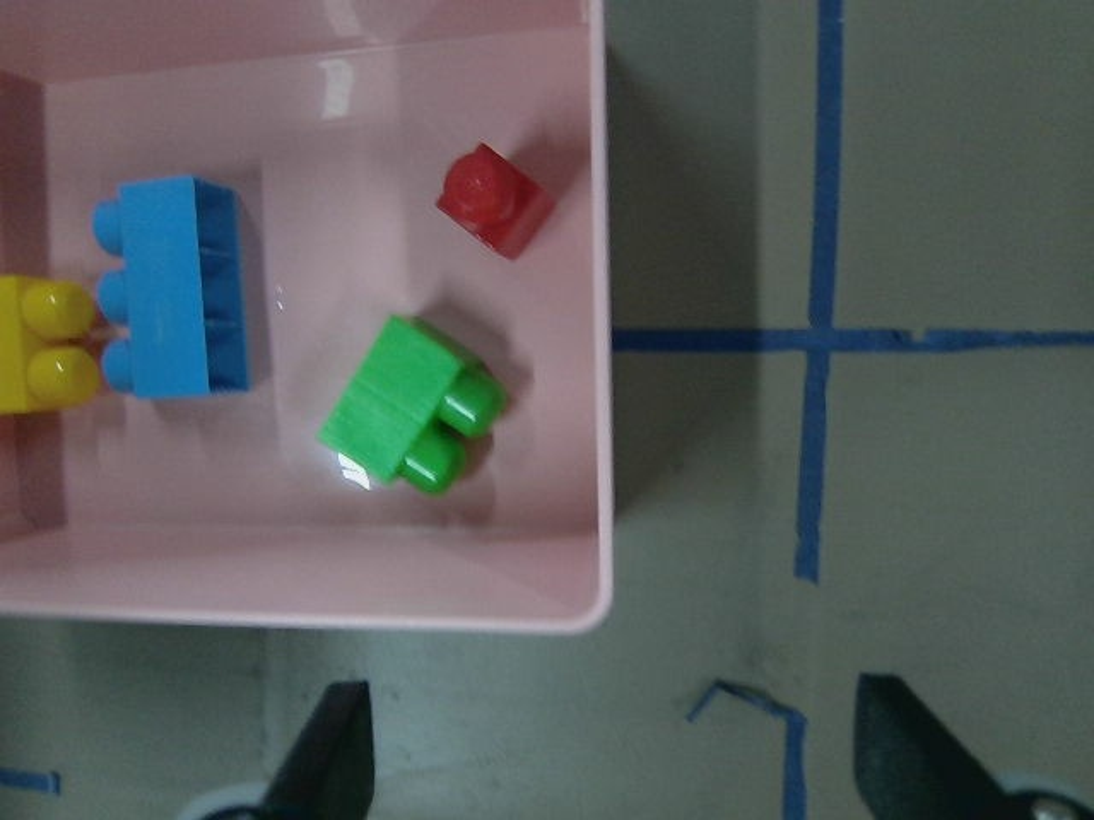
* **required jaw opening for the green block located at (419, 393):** 53 millimetres
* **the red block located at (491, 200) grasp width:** 32 millimetres
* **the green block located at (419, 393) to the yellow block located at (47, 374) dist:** 180 millimetres
